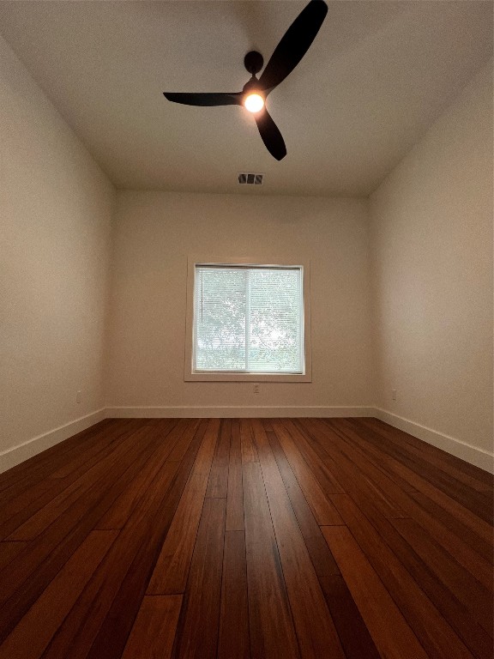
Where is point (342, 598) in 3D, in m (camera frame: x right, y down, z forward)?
(0.29, 0.83, 0.91)

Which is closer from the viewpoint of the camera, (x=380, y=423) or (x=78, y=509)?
(x=78, y=509)

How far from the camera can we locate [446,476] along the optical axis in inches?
74.6

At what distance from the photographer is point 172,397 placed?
3.61 metres

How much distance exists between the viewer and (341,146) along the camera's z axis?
298 centimetres

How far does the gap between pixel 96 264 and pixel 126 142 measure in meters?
1.30

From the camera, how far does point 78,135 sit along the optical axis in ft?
9.52

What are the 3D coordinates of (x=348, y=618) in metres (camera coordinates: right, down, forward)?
(0.29, 0.82, 0.84)

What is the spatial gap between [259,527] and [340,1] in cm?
286

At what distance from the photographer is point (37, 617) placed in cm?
84

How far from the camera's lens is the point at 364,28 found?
1893 mm

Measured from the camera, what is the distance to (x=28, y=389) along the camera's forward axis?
224cm

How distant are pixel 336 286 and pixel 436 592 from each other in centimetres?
329

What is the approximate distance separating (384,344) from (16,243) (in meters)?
3.62

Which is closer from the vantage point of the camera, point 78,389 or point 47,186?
point 47,186

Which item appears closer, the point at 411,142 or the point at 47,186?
the point at 47,186

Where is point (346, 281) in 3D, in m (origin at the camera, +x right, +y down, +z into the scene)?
(1.31, -0.63, 3.89)

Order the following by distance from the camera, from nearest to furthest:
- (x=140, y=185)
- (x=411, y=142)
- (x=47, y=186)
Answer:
(x=47, y=186) < (x=411, y=142) < (x=140, y=185)

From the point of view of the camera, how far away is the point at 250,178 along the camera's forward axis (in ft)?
11.6

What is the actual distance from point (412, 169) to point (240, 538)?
3.52 metres

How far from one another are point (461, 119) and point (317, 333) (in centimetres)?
237

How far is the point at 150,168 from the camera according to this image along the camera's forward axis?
3.39 m

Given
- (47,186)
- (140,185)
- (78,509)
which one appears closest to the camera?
(78,509)
